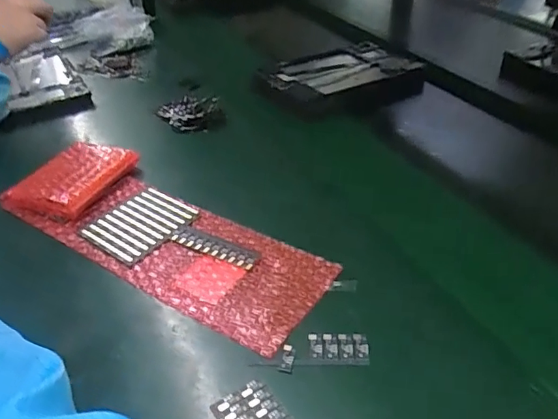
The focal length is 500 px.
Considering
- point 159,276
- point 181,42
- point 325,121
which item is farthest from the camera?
point 181,42

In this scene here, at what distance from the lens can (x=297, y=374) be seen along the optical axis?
0.371 m

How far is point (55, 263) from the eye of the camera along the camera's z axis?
19.03 inches

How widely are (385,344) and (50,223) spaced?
0.365 metres

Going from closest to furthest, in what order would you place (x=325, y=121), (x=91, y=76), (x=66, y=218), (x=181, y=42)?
(x=66, y=218) → (x=325, y=121) → (x=91, y=76) → (x=181, y=42)

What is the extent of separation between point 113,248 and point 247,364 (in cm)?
19.5

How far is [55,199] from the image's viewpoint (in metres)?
0.534

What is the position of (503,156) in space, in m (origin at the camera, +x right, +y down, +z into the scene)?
(0.326, -0.076, 0.743)

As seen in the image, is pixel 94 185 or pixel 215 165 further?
pixel 215 165

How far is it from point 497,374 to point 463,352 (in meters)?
0.028

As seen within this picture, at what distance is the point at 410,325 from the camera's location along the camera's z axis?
1.301ft

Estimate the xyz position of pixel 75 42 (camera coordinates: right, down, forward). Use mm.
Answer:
(-384, -312, 967)

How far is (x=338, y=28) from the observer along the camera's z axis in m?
1.109

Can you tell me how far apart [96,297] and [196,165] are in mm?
320

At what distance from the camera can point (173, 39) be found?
1.173 m

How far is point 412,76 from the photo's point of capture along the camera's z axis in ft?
2.579

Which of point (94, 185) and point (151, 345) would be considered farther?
point (94, 185)

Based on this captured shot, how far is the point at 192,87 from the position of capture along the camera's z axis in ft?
2.592

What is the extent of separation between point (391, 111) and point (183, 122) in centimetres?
28.9

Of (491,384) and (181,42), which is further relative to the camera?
(181,42)

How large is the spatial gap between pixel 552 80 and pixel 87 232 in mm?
732

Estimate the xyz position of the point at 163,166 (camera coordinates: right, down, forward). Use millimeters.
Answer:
(-175, -65, 767)

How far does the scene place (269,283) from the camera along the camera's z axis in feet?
1.435
